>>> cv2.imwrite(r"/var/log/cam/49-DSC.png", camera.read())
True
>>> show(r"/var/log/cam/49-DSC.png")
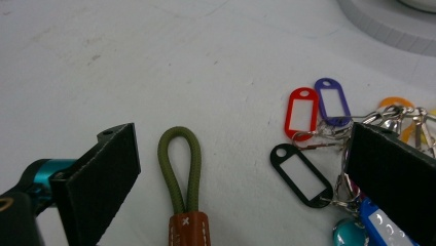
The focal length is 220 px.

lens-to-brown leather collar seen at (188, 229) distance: 12.4 centimeters.
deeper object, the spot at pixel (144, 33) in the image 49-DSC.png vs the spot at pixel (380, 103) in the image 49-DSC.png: The spot at pixel (144, 33) in the image 49-DSC.png.
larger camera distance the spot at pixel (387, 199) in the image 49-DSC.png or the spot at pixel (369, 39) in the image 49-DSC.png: The spot at pixel (369, 39) in the image 49-DSC.png.
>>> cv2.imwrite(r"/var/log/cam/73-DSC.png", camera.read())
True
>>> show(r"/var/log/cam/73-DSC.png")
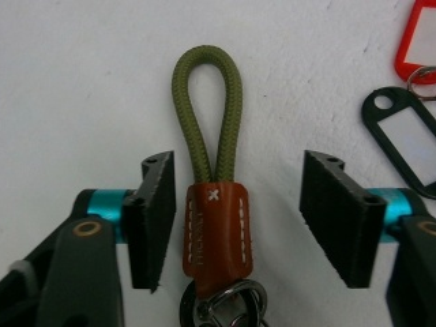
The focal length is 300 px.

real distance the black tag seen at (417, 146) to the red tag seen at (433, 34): 5.0 centimeters.
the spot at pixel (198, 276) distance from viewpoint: 10.3 centimeters.
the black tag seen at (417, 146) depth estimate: 11.2 centimeters.
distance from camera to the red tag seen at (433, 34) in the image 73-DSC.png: 12.4 centimeters.
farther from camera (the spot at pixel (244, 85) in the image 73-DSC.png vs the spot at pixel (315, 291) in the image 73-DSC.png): The spot at pixel (244, 85) in the image 73-DSC.png.
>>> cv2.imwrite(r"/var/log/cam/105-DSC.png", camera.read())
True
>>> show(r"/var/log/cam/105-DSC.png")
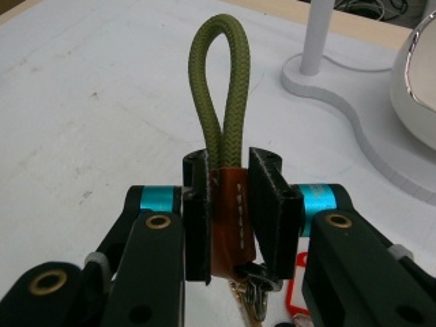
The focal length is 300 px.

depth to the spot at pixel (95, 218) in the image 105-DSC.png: 26.9 centimeters.
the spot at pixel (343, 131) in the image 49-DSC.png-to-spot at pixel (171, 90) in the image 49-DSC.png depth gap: 4.4 centimeters.
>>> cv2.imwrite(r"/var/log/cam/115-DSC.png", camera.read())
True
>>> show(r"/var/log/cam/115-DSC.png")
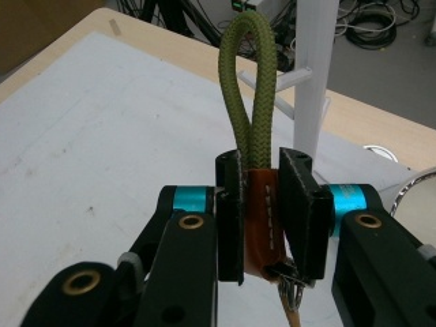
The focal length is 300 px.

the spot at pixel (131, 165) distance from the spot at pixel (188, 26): 130.3 centimeters.
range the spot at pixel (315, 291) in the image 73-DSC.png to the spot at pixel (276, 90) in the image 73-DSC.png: 8.1 centimeters.
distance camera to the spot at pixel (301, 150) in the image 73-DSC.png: 12.0 centimeters.
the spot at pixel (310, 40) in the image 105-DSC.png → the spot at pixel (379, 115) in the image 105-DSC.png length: 9.9 centimeters.
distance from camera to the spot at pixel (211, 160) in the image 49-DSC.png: 16.0 centimeters.
